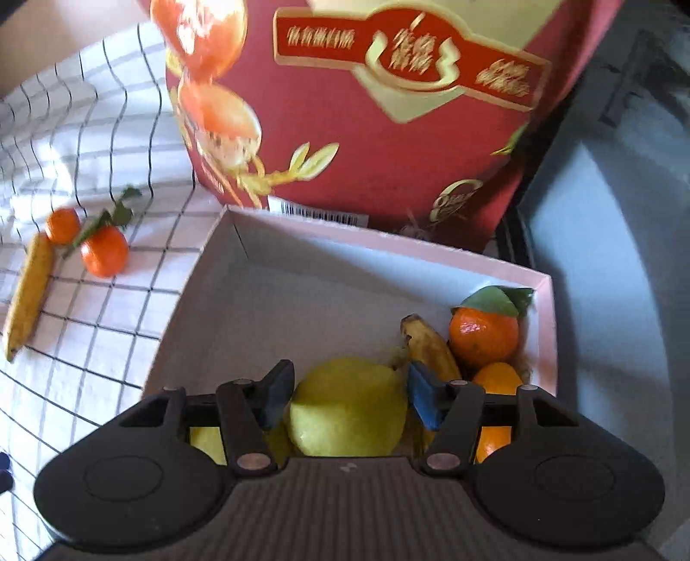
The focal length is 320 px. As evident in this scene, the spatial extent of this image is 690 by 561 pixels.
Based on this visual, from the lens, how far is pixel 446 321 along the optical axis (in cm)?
20.3

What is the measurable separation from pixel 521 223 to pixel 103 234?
12.89 inches

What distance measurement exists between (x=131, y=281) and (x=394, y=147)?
0.756ft

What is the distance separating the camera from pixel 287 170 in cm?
17.2

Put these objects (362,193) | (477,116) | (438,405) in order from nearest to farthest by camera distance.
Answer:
(438,405) → (477,116) → (362,193)

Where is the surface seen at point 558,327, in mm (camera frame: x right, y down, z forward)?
(127, 22, 164)

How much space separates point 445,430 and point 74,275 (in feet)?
1.104

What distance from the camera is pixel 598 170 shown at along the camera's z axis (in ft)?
0.421

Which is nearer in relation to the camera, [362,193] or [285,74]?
[285,74]

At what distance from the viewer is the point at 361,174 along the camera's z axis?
0.533ft

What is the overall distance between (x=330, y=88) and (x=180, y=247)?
0.187 metres

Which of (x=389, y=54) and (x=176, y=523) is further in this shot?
(x=389, y=54)

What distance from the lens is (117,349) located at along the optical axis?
7.90 inches

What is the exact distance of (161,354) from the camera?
0.447 feet

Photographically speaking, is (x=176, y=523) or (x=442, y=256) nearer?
(x=176, y=523)

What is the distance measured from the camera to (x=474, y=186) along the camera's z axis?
0.514 ft

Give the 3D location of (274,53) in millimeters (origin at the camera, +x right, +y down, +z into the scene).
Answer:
(-33, -107, 114)

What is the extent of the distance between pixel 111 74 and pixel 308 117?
264mm

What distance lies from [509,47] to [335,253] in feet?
0.469

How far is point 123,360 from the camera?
197 mm

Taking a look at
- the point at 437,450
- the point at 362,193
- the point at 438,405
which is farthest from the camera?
the point at 362,193

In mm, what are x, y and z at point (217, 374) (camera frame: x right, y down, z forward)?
(-83, 54, 190)

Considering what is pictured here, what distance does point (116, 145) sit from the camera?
234mm
